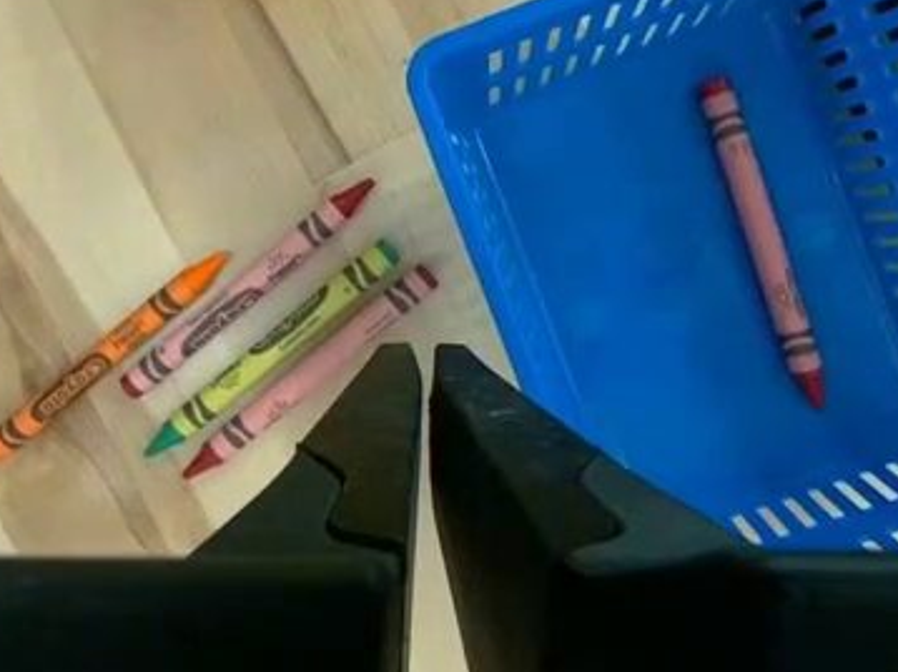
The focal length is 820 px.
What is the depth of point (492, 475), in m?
0.075
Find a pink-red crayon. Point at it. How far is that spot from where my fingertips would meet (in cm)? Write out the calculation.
Where the fingertips would meet: pixel (445, 397), depth: about 10.9 cm
Pink-red crayon: pixel (723, 109), depth: about 21.5 cm
Ahead = object depth - fingertip depth = 21.5 - 10.9 = 10.6 cm
Right of the fingertips: about 8.4 cm
Down from the fingertips: about -5.8 cm
Total distance = sqrt(ahead^2 + right^2 + down^2) = sqrt(10.6^2 + 8.4^2 + (-5.8)^2) = 14.7 cm
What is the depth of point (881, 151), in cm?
19.9
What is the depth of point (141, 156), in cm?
23.7
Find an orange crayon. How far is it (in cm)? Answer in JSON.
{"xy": [126, 337], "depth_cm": 23.5}
